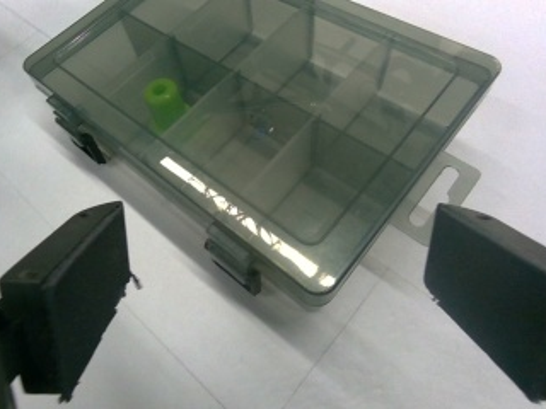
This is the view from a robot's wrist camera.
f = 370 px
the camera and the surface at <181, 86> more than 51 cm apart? No
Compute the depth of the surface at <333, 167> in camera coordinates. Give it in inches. 7.4 in
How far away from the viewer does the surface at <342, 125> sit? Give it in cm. 18.3 cm
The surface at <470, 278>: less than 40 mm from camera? No
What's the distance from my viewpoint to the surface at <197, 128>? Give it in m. 0.181 m
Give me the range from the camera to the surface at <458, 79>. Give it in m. 0.177 m
